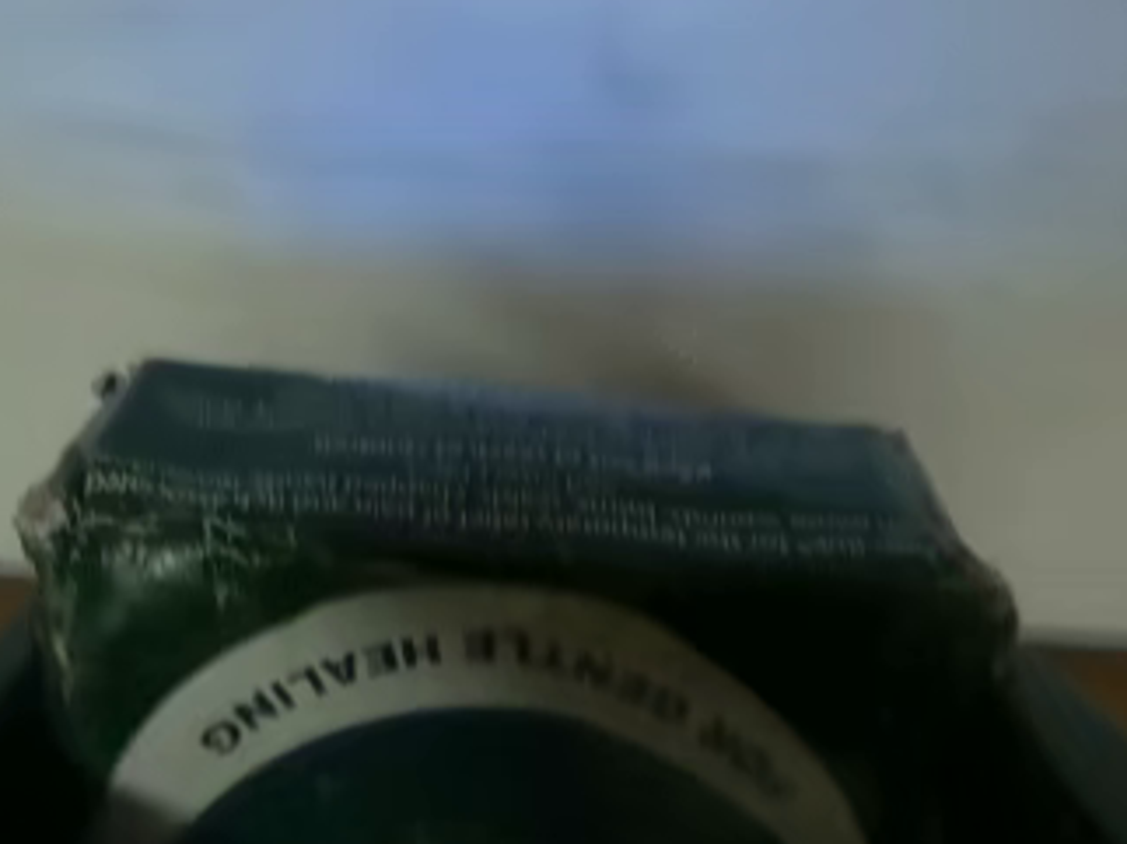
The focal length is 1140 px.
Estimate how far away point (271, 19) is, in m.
0.16
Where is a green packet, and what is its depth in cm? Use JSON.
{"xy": [498, 646], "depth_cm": 6.8}
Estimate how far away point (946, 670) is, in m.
0.07
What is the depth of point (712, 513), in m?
0.07
